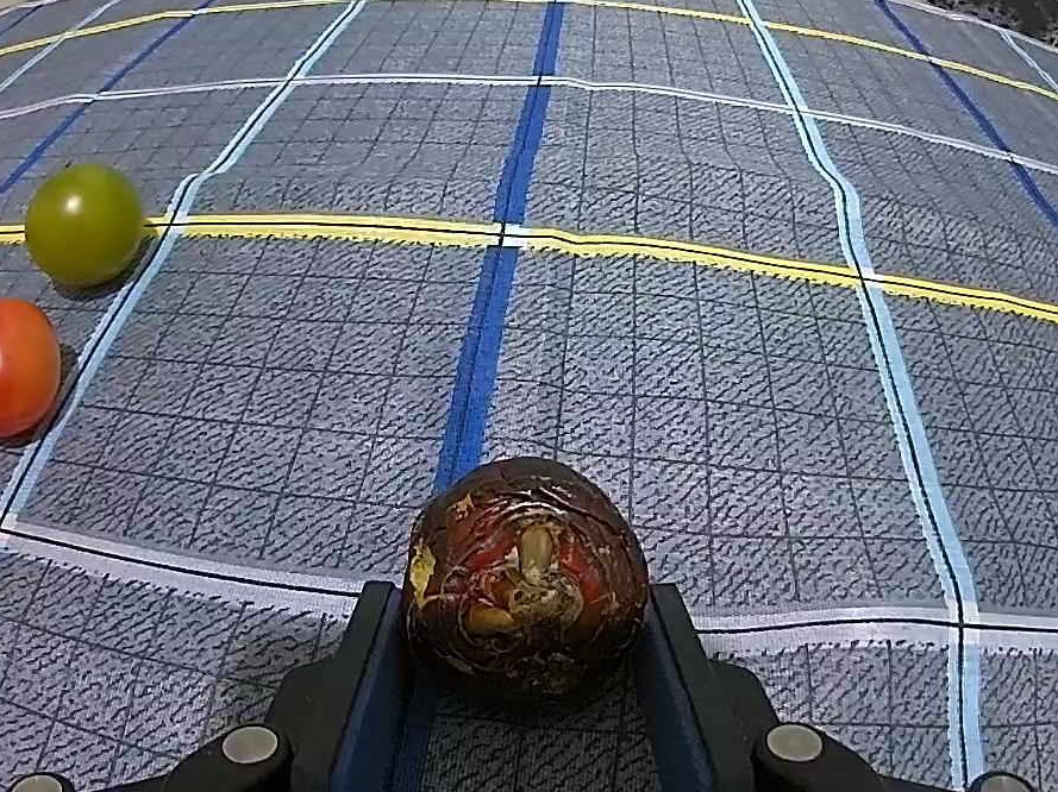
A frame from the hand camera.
Q1. If you scatter-plot the objects' pixel coordinates on matplotlib's default y-up axes without inverting them, which of the green tomato near (82,215) or the dark red wrinkled fruit near (525,580) is plotted higher?
A: the dark red wrinkled fruit B: the green tomato
A1. A

Q2. Which sideways nudge to the dark red wrinkled fruit near (525,580) is the risky one with the green tomato near (82,215) nearby, left or right from the camera's view?
A: right B: left
A2. B

Q3. Would it be a mistake to describe the dark red wrinkled fruit near (525,580) as being to the left of the green tomato near (82,215) in this photo?
A: no B: yes
A3. B

